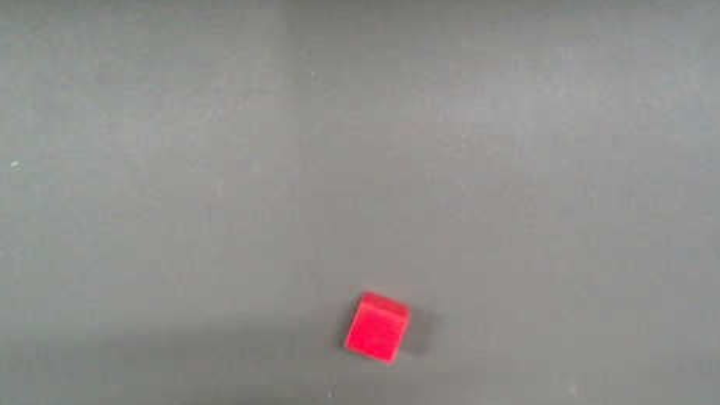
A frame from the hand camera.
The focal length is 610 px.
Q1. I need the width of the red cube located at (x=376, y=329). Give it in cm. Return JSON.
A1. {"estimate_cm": 3.7}

